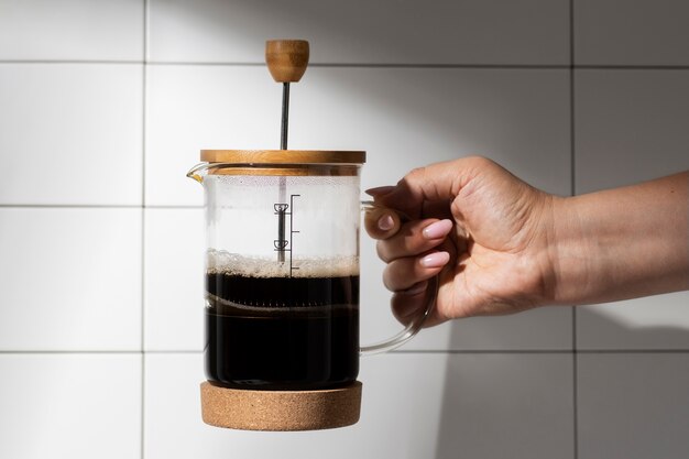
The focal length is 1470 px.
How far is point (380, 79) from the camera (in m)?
1.260
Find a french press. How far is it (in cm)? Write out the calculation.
Location: (283, 279)
Edges: (280, 41), (286, 427)
Apparent size = √((286 - 280)² + (427 - 41)²) = 386 px
Actual size ≈ 24.6 cm
Depth = focal length × actual size / apparent size = 1470 × 24.6 / 386 = 93.7 cm
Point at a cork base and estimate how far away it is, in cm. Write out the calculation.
Location: (281, 408)
Edges: (201, 408), (360, 407)
Apparent size = √((360 - 201)² + (408 - 407)²) = 159 px
Actual size ≈ 10.1 cm
Depth = focal length × actual size / apparent size = 1470 × 10.1 / 159 = 93.4 cm
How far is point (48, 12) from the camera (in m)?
1.260
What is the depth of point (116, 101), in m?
1.260
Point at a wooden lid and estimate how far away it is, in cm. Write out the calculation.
Location: (283, 156)
Edges: (201, 156), (364, 156)
Apparent size = 364 - 201 = 163 px
Actual size ≈ 10.2 cm
Depth = focal length × actual size / apparent size = 1470 × 10.2 / 163 = 92.0 cm
